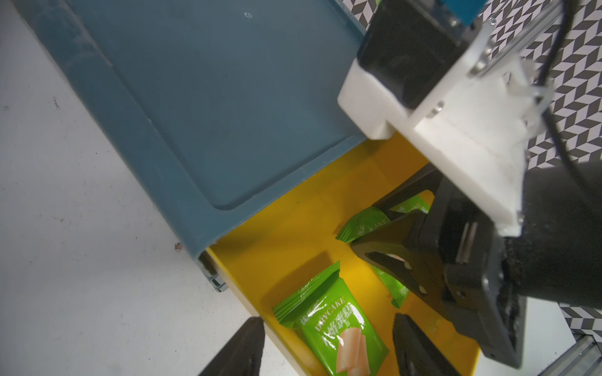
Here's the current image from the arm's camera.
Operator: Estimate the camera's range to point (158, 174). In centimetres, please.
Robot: 9.0 cm
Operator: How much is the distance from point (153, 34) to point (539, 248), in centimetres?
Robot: 20.6 cm
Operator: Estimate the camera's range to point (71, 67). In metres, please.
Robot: 0.094 m
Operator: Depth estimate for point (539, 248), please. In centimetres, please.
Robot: 8.3 cm
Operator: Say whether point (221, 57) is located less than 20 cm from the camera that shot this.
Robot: yes
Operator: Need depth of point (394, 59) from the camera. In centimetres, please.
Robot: 8.0 cm
